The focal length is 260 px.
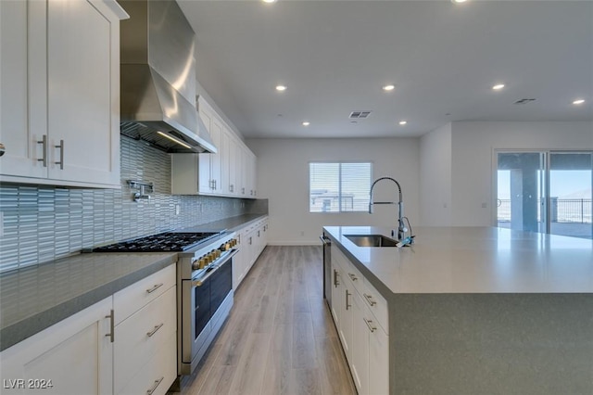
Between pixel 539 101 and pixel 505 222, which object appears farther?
pixel 505 222

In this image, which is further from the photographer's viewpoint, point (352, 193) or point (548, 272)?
point (352, 193)

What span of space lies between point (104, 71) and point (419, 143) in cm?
721

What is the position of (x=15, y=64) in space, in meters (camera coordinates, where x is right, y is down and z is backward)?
(-1.03, -0.49, -0.96)

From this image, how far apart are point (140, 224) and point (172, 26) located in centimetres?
166

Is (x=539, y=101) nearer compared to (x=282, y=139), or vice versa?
(x=539, y=101)

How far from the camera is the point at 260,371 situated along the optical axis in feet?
6.26

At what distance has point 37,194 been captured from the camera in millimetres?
1372

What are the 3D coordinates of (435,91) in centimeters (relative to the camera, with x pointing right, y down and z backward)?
(210, -160, -395)

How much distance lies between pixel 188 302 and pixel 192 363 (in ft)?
1.31

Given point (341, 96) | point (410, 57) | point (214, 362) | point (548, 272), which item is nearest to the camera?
point (548, 272)

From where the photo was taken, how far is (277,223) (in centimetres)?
709

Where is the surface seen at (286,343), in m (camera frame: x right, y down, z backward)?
(-0.08, 1.26, -2.27)

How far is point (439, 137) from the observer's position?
6059 millimetres

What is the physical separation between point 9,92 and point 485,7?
3140mm

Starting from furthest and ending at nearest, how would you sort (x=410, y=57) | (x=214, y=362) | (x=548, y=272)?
(x=410, y=57)
(x=214, y=362)
(x=548, y=272)

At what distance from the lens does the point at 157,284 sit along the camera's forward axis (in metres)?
1.52

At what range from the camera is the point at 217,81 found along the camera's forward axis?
3.54 m

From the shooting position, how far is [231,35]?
2537 mm

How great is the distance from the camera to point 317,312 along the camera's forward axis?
287cm

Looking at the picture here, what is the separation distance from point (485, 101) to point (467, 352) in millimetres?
4776

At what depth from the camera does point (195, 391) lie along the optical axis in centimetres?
172

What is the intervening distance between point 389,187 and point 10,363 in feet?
23.9
